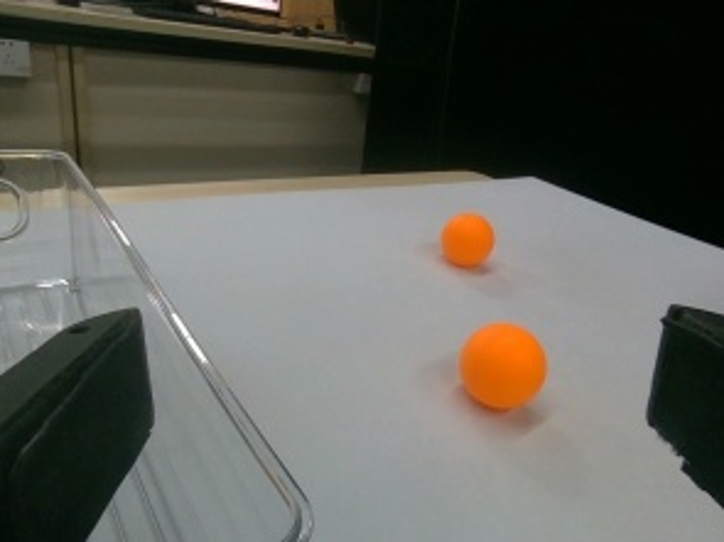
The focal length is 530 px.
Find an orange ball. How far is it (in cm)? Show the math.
Pixel: (504, 361)
Opposite edges: (460, 366), (546, 366)
Apparent size = 546 − 460 = 86 px
True size ≈ 3.8 cm
Depth = focal length × true size ÷ apparent size = 530 × 3.8 ÷ 86 = 23.4 cm
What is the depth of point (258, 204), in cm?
45.2
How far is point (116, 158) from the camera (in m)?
1.450
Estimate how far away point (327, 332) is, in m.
0.294
